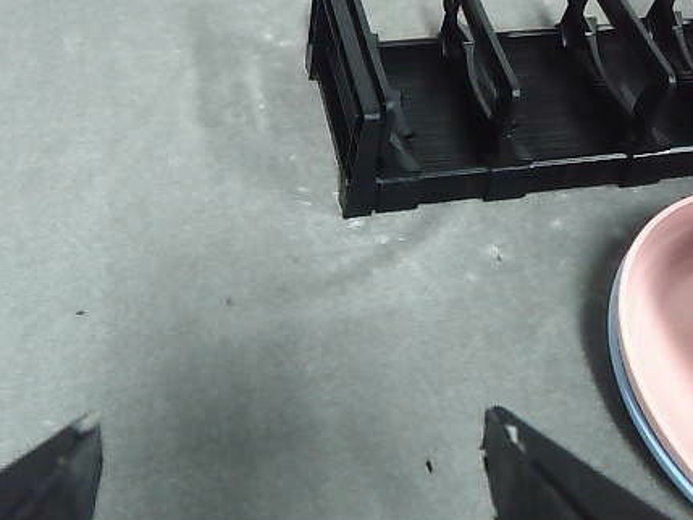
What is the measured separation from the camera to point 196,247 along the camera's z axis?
378mm

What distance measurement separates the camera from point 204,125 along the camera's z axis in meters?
0.423

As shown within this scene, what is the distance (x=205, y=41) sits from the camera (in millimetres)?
461

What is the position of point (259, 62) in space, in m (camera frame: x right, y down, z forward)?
(-0.055, -0.124, 0.456)

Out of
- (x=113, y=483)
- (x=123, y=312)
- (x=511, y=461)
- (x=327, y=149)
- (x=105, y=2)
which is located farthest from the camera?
(x=105, y=2)

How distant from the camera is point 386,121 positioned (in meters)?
0.348

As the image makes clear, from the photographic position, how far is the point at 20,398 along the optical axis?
32.4cm

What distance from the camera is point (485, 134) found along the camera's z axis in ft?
1.352

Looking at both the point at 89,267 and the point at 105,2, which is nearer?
the point at 89,267

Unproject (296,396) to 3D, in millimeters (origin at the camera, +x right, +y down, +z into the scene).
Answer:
(-23, 64, 340)

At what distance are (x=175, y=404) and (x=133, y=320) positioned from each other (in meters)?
0.049

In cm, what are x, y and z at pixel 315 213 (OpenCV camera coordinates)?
(-1.7, -2.5, 39.9)

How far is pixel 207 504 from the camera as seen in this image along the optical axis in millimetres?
310

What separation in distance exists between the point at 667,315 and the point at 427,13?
0.249 metres

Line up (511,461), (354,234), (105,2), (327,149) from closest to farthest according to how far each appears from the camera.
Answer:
(511,461)
(354,234)
(327,149)
(105,2)

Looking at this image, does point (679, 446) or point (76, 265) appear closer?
point (679, 446)

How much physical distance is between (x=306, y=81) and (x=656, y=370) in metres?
0.253

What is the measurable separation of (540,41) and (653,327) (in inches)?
7.80

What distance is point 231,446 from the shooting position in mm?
324

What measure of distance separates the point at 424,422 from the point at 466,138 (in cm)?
17.5

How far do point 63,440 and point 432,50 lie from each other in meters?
0.410

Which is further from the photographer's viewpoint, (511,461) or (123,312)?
(123,312)

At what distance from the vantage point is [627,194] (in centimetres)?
43.1
